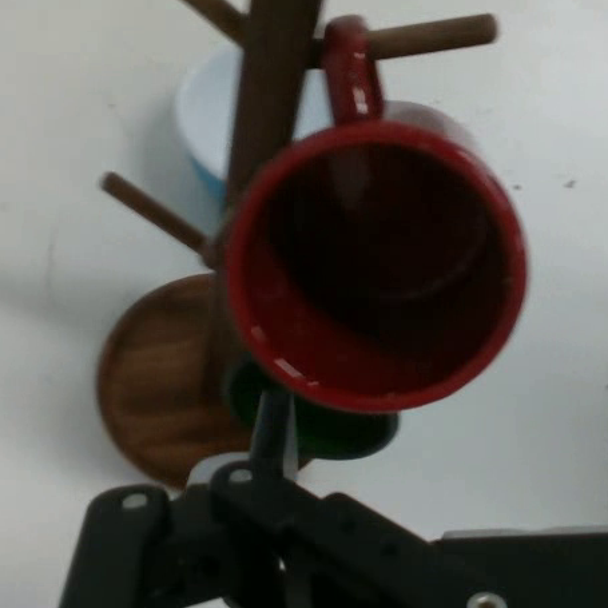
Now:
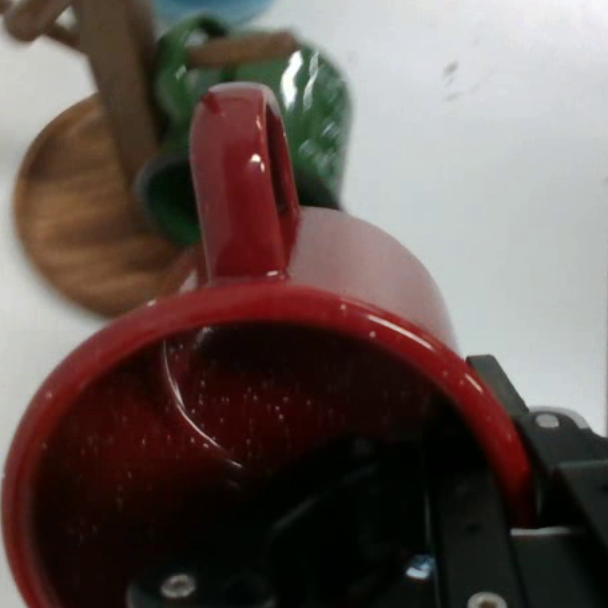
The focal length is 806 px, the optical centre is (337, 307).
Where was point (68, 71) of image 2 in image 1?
[152, 258]
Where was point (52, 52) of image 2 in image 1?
[139, 241]
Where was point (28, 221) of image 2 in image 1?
[111, 387]
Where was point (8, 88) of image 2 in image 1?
[99, 269]
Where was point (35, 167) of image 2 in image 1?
[120, 340]
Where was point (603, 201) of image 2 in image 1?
[602, 405]
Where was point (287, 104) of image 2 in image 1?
hidden
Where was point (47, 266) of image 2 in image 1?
[125, 429]
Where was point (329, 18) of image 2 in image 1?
hidden
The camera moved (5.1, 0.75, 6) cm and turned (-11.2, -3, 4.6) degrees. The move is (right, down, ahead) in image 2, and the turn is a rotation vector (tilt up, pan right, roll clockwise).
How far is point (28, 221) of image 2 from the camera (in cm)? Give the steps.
Same point in image 1: (111, 387)
Lens distortion: small
With the camera's turn undone = (111, 387) rotated by (11.2, 3, -4.6) degrees = (157, 245)
Shift in x = 157 - 28 = 129 px
Pixels from centre = 157 - 337 = -180 px
Depth = (focal length × move right - pixels from centre × move ahead) / shift = (806 × 5.1 - (-180) × 6) / 129 = (4110.6 - (-1080)) / 129 = 5190.6 / 129 = 40.2 cm
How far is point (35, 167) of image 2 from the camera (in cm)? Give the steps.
Same point in image 1: (120, 340)
Lens distortion: small
With the camera's turn undone = (120, 340) rotated by (11.2, 3, -4.6) degrees = (160, 198)
Shift in x = 160 - 35 = 125 px
Pixels from centre = 160 - 337 = -177 px
Depth = (focal length × move right - pixels from centre × move ahead) / shift = (806 × 5.1 - (-177) × 6) / 125 = (4110.6 - (-1062)) / 125 = 5172.6 / 125 = 41.4 cm
